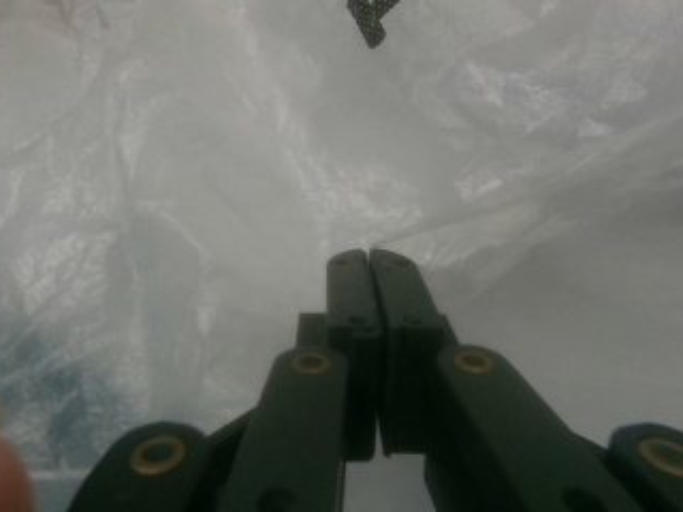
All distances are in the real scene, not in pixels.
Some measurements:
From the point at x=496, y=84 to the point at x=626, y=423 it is 0.091 m.
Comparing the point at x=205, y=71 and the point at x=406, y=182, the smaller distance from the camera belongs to the point at x=406, y=182.
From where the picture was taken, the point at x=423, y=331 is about 0.077 m away.
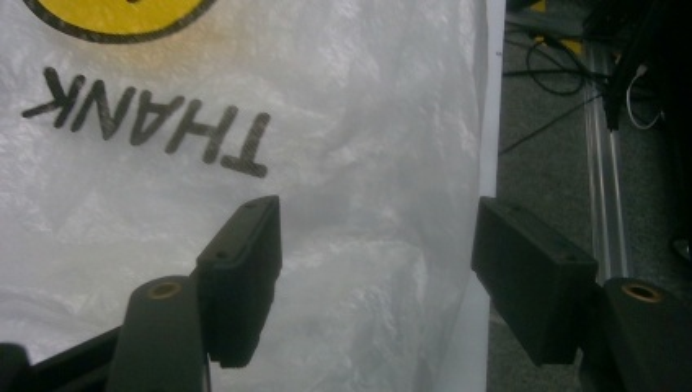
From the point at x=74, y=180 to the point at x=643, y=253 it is 1.137 m.
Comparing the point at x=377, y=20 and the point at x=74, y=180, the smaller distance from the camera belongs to the point at x=74, y=180.
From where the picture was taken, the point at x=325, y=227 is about 0.162 m away.
